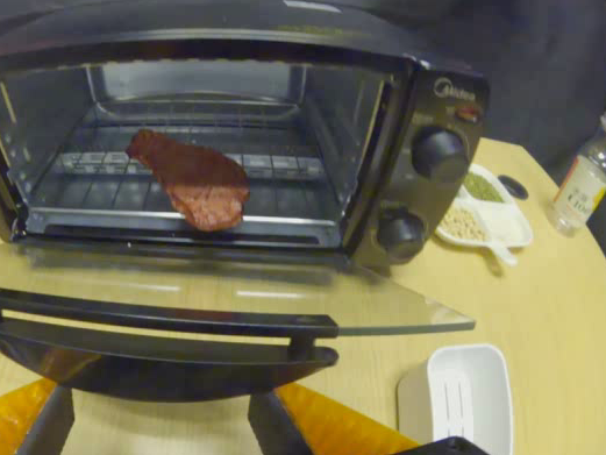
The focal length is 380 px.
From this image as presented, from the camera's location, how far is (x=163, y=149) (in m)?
0.28

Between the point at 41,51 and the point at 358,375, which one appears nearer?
the point at 41,51

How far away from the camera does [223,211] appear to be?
0.25m

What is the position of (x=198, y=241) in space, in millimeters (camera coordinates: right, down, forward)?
(-77, 12, 270)

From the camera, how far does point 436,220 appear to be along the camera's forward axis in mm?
267

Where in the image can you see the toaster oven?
(215,148)

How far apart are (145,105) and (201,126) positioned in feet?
0.25

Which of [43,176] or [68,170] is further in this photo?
[68,170]

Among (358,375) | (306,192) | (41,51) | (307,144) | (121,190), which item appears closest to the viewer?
(41,51)

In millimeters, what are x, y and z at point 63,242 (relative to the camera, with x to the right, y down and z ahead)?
(-184, 13, 248)

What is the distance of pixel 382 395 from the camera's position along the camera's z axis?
0.777 feet

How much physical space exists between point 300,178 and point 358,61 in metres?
0.17

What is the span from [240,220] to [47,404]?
0.599 ft

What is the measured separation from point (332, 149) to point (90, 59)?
0.681 feet

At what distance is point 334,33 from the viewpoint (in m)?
0.19

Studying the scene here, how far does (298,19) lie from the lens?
8.48 inches

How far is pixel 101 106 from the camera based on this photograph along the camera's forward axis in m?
0.37

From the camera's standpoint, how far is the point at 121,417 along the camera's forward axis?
0.18m
